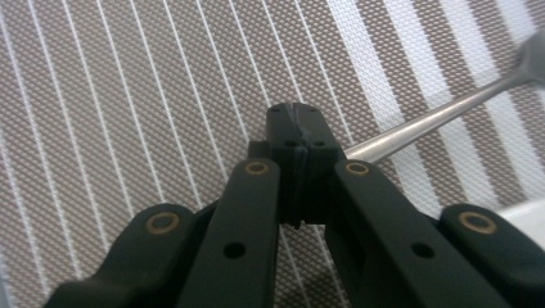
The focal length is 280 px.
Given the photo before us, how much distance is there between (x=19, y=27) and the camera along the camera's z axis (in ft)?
0.345

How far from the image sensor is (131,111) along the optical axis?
104 millimetres

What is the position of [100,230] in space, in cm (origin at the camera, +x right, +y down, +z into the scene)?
(-6.2, 2.8, 10.0)

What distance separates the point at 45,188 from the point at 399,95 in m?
0.137

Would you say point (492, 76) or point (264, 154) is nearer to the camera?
point (264, 154)

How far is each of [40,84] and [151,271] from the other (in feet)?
0.317

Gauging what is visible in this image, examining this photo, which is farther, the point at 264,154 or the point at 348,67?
the point at 348,67

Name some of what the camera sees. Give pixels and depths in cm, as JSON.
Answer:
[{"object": "plate", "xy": [523, 214], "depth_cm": 10.7}, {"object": "mat", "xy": [129, 96], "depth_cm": 10.5}]

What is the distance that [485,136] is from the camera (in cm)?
10.9

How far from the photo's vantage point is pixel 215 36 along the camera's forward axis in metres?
0.107

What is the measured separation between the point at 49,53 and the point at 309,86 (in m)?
0.099

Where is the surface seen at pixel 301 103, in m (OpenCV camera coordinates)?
(0.011, -0.020, 0.107)

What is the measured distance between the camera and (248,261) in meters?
0.051

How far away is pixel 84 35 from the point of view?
106 millimetres

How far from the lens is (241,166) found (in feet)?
0.259

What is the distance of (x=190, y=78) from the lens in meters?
0.106

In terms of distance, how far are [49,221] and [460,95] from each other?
0.163m
